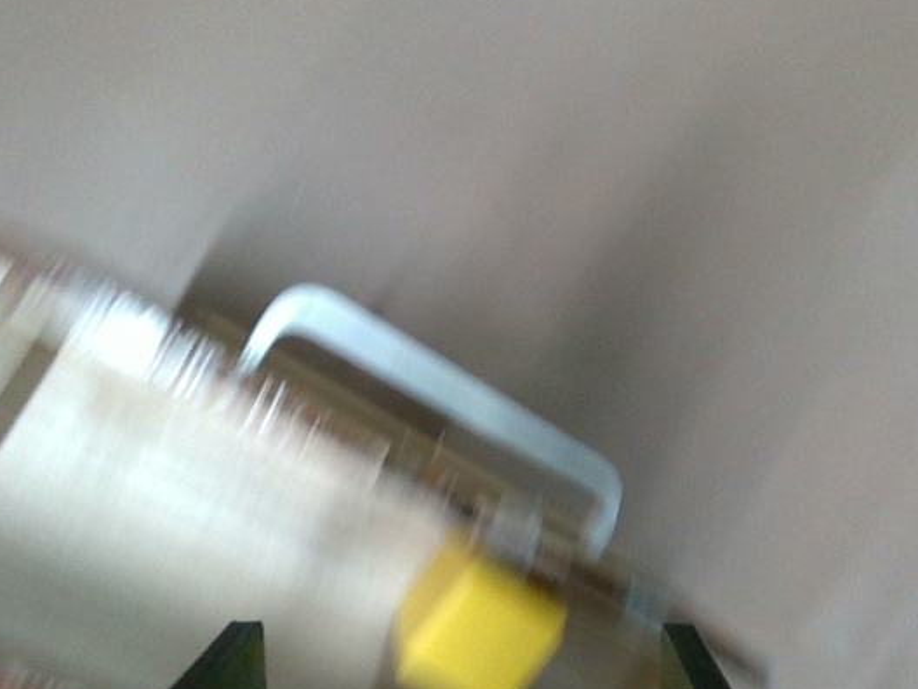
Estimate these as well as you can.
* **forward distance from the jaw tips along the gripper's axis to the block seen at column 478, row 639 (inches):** 4
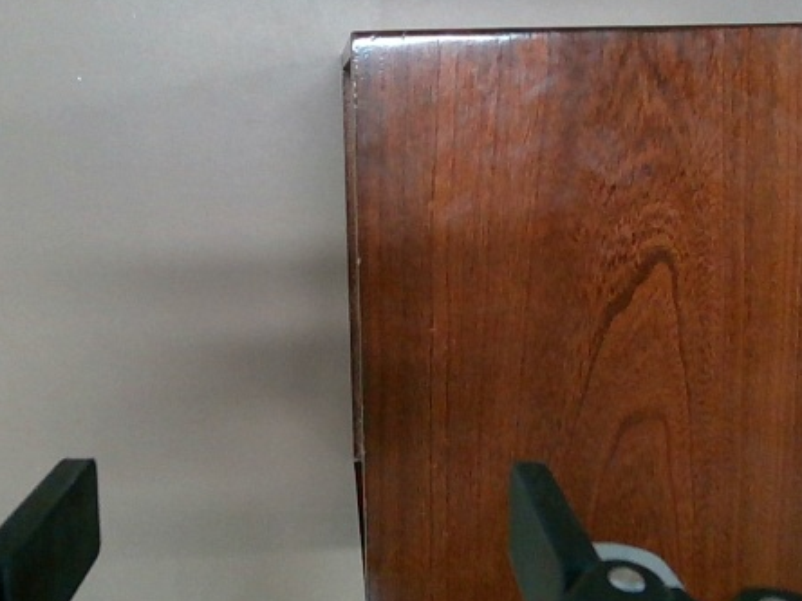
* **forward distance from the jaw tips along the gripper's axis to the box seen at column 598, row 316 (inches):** 8
